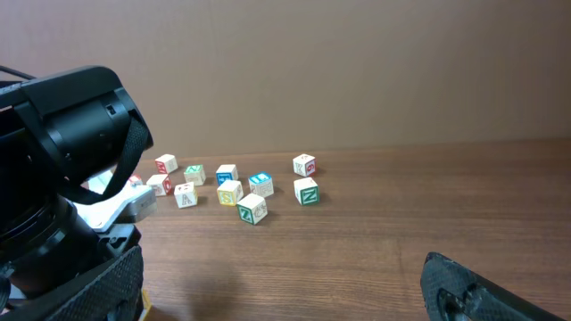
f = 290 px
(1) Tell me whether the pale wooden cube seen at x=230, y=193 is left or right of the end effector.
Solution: left
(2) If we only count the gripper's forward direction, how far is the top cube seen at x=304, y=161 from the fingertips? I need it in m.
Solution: 0.402 meters
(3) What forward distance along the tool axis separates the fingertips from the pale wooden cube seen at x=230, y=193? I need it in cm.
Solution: 32.7 centimeters
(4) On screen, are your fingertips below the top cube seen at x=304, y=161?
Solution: yes
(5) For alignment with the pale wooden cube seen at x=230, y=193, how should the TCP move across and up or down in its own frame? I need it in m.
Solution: left: 0.086 meters, down: 0.169 meters
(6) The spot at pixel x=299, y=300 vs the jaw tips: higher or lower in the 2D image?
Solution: lower
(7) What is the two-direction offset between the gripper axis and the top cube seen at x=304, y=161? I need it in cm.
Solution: right: 3.6 centimeters, down: 14.9 centimeters
